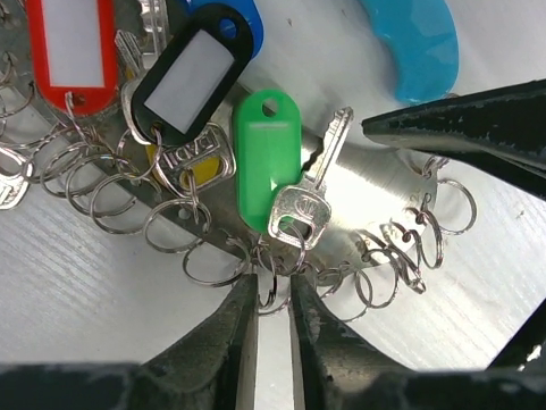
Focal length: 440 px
If paper is unrolled rightward across the image from beyond both, which of the green tag at (268, 126) or the blue handle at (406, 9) vanishes under it second?
A: the blue handle
B: the green tag
Answer: A
If the blue handle is tapped gently on its left side as the camera sees it, so it shifts a bit, are the green tag at (268, 126) and the blue handle closer together or further apart afterwards?
A: further apart
B: closer together
Answer: A
Which is nearer to bumping into the top border of the picture: the blue handle or the green tag at (268, 126)?
A: the blue handle
B: the green tag
Answer: A
